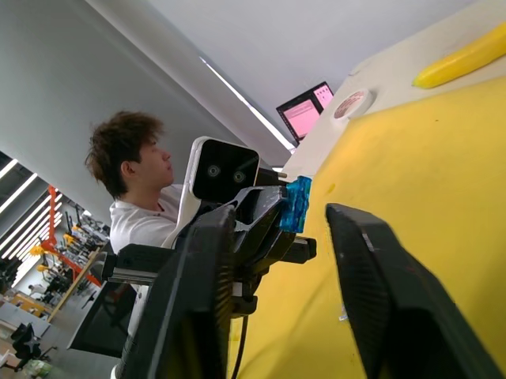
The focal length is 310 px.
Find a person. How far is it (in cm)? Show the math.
Position in the image: (137, 181)
Edge pixels: (106, 189), (172, 169)
Size in pixels = √((172 − 106)² + (189 − 169)²) = 69 px
True size ≈ 19.7 cm
Depth = focal length × true size ÷ size in pixels = 310 × 19.7 ÷ 69 = 88.5 cm
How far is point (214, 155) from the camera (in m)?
0.221
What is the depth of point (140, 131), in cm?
87.9
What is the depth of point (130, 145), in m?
0.873
